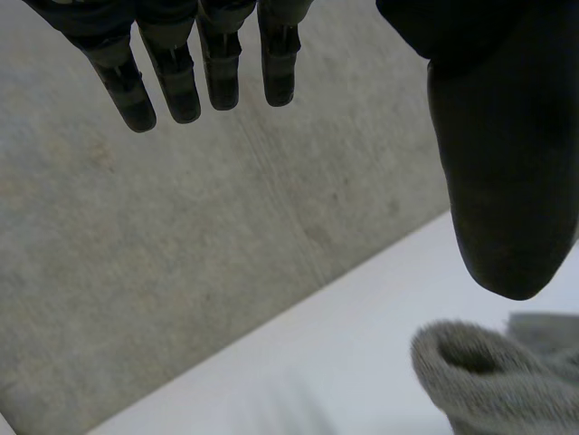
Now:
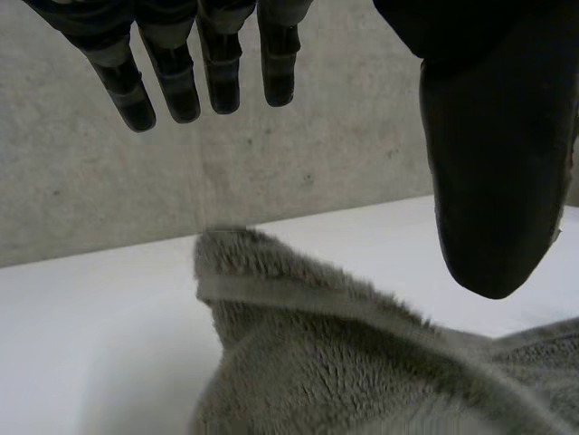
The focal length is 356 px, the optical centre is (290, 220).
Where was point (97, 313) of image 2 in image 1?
[286, 385]
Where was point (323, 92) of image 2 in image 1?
[379, 129]
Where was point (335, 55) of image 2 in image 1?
[377, 94]
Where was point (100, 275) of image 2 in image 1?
[268, 352]
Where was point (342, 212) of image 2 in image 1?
[434, 222]
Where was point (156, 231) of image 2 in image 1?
[289, 299]
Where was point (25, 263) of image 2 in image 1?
[204, 359]
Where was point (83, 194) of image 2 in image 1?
[226, 291]
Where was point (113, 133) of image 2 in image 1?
[232, 235]
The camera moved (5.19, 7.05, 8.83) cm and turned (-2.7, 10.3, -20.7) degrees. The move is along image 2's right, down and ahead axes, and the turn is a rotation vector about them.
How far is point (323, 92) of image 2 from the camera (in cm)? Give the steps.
Same point in image 1: (379, 129)
Lens distortion: small
With the camera's turn undone = (379, 129) rotated by (2.7, -10.3, 20.7) degrees = (344, 140)
Disparity in y = 140 − 92 = 48 px
Pixels from centre = 140 − 220 = -80 px
Depth = (focal length × move down − pixels from centre × move ahead) / disparity = (356 × 7.05 − (-80) × 8.83) / 48 = (2509.8 − (-706.4)) / 48 = 3216.2 / 48 = 67.0 cm
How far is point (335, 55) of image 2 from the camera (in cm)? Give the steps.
Same point in image 1: (377, 94)
Lens distortion: small
With the camera's turn undone = (377, 94) rotated by (2.7, -10.3, 20.7) degrees = (354, 107)
Disparity in y = 107 − 55 = 52 px
Pixels from centre = 107 − 220 = -113 px
Depth = (focal length × move down − pixels from centre × move ahead) / disparity = (356 × 7.05 − (-113) × 8.83) / 52 = (2509.8 − (-997.79)) / 52 = 3507.59 / 52 = 67.5 cm
